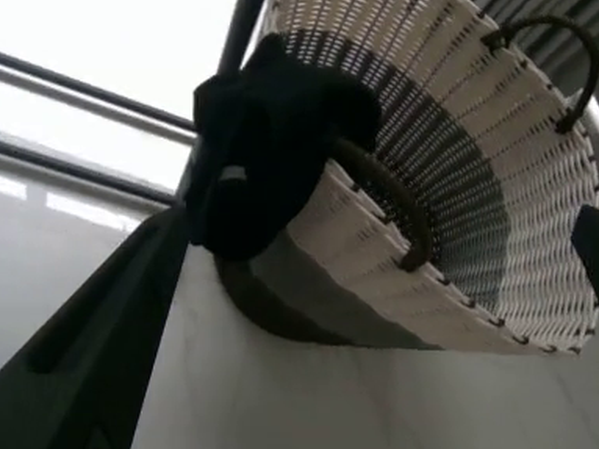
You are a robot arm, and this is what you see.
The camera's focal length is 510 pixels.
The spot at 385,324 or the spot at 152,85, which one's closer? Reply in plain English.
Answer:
Of the spot at 385,324 and the spot at 152,85, the one nearer the lens is the spot at 385,324.
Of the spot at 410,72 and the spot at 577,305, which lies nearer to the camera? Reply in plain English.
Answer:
Between the spot at 577,305 and the spot at 410,72, the nearer to the camera turns out to be the spot at 577,305.
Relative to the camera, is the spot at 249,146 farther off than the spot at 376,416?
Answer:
no
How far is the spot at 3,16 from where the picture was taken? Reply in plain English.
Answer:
Along the camera's viewing axis, the spot at 3,16 is 87.7 centimeters out.
